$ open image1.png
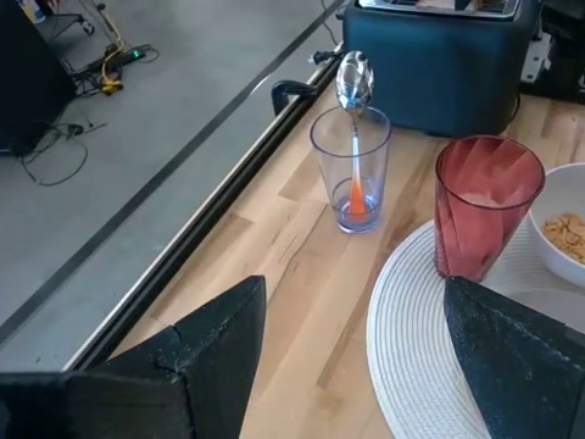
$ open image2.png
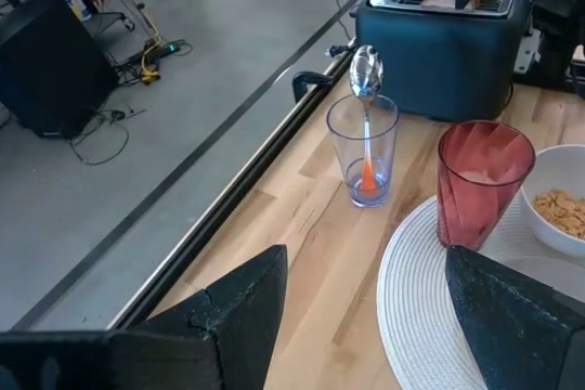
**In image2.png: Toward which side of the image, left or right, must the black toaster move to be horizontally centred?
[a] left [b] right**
a

